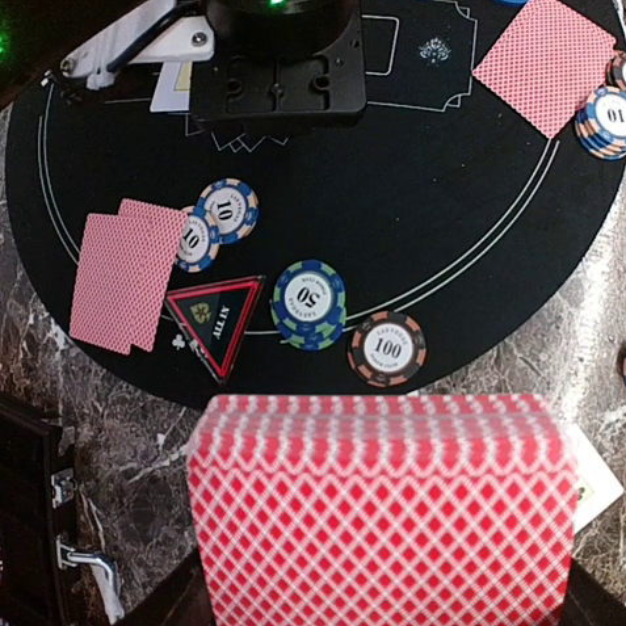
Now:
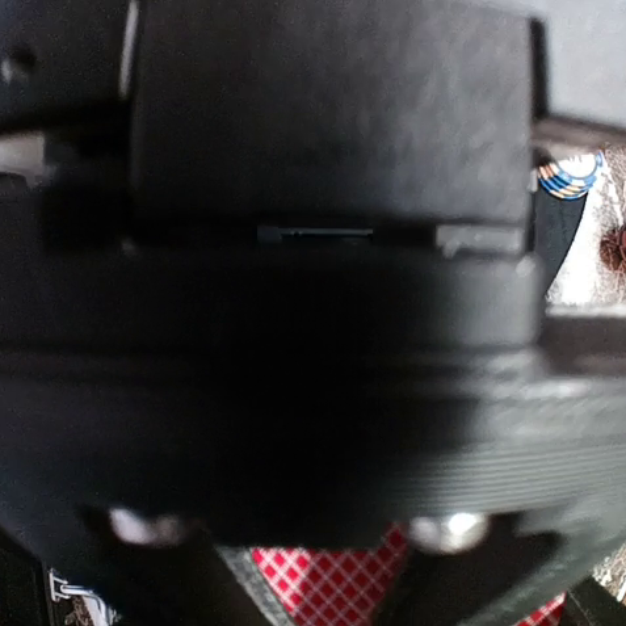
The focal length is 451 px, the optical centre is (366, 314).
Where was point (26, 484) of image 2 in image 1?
out of view
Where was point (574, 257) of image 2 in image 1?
[613, 221]
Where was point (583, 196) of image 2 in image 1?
[623, 157]
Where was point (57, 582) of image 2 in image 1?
[64, 549]
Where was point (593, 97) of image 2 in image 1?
out of view
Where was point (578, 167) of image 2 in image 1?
[619, 126]
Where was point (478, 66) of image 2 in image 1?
out of view
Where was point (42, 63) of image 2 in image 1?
moved
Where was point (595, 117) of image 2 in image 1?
out of view
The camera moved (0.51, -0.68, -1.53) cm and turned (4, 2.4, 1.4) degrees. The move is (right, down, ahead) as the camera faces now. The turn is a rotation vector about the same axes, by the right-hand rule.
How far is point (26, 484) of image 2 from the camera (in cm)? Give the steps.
In image 1: out of view, so can't triangulate
Estimated depth ≈ 2.8 cm
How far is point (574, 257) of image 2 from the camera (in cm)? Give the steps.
In image 1: (613, 221)
Lens distortion: too large to triangulate
Estimated depth ≈ 26.0 cm
